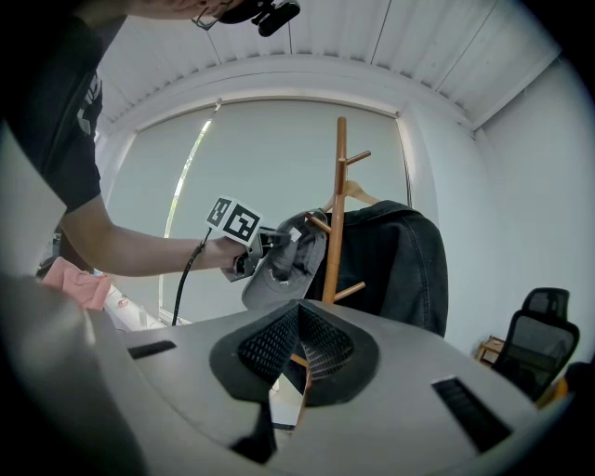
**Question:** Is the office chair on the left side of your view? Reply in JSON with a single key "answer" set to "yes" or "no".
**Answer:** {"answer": "no"}

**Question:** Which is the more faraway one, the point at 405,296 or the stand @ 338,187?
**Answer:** the stand @ 338,187

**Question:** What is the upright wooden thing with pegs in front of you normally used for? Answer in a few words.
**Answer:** Hanging clothes and hats

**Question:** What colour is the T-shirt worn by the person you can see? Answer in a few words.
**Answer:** Black

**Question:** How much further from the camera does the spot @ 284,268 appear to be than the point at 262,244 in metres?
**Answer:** 0.074 m

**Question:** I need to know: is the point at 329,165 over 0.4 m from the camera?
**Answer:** yes

